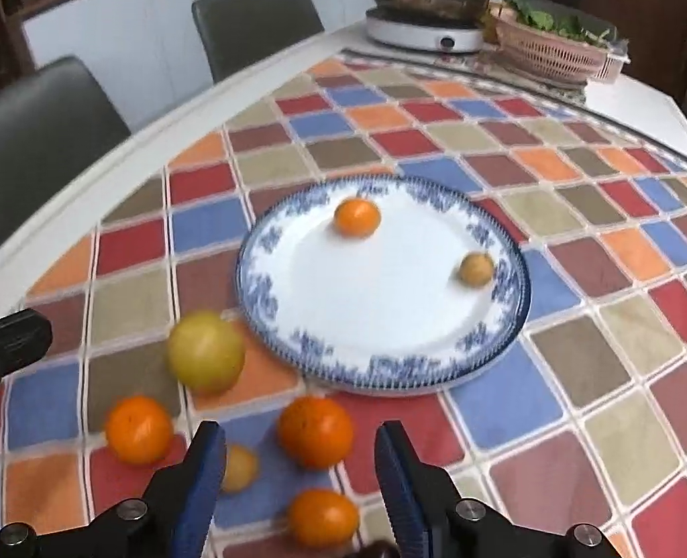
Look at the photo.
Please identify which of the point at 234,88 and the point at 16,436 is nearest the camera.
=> the point at 16,436
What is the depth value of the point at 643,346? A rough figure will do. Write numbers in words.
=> twenty-six centimetres
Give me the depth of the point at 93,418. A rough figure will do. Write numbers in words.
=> twenty-two centimetres
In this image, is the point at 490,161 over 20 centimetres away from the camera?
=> yep
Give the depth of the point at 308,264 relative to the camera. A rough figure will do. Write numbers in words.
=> thirty-one centimetres
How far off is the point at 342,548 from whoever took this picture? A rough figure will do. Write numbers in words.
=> eighteen centimetres
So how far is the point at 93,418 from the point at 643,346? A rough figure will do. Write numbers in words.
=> forty-one centimetres
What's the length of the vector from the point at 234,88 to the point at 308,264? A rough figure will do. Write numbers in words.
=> forty-three centimetres
